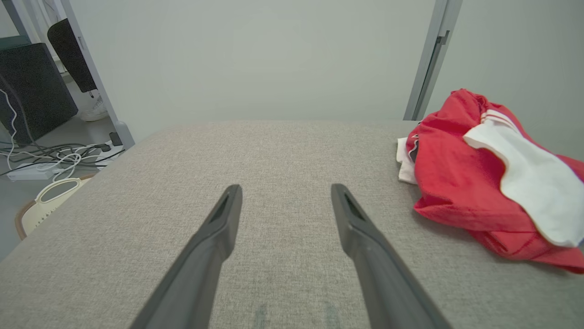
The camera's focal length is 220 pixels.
Which one's further back, the spot at (441, 15) or the spot at (489, 115)?
Answer: The spot at (441, 15).
what depth is the spot at (187, 204) at
Answer: ~23.7 cm.
What's the distance between the spot at (306, 67) and the spot at (369, 95)?
Answer: ~20.7 cm.
Measure the spot at (104, 255) to the spot at (441, 15), straight line.
Answer: ~81.1 cm.
depth of the spot at (306, 67)
Answer: ~65.1 cm.
nearer the camera? the spot at (369, 95) or the spot at (104, 255)
Answer: The spot at (104, 255).
How much distance separates the camera from the spot at (41, 104)?
Answer: ~115.8 cm.
